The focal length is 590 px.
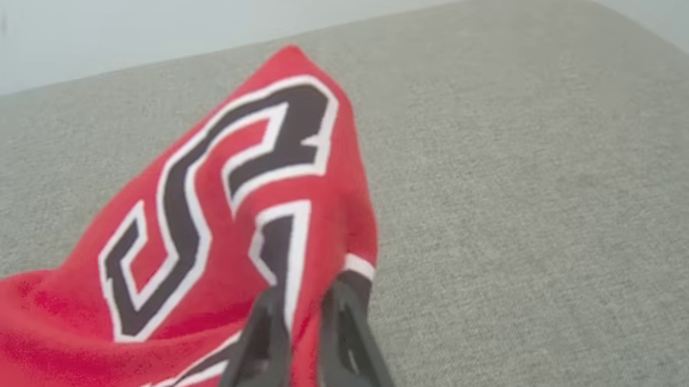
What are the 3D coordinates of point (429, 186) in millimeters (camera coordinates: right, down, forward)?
(34, -3, 236)

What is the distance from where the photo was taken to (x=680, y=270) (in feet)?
0.682

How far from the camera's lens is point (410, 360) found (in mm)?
176

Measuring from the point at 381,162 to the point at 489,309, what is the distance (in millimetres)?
85

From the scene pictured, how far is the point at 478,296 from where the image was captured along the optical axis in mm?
194

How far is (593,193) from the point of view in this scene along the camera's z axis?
0.772 ft

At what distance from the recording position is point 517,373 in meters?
0.174

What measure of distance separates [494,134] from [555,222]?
0.061m

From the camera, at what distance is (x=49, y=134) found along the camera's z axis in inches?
11.34

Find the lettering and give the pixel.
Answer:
(182, 206)

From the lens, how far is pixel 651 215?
229 millimetres

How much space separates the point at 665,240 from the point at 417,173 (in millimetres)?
95

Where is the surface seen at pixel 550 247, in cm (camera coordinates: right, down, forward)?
(7.3, 1.9, 21.2)

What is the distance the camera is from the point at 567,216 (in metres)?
0.224
